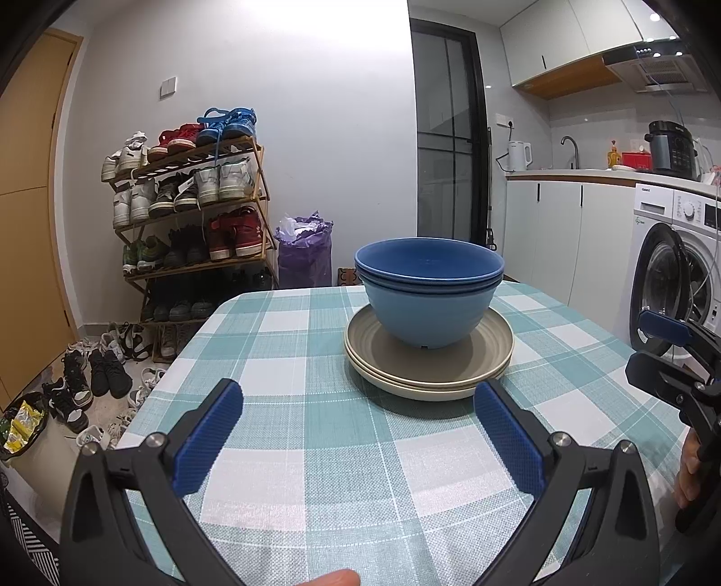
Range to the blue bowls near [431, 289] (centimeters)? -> 23.0 centimeters
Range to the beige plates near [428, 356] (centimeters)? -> 30.1 centimeters
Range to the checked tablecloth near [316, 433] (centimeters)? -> 21.8 centimeters
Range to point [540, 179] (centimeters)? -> 139.0 centimeters
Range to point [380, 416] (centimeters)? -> 23.7 centimeters
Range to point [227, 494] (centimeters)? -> 14.8 centimeters
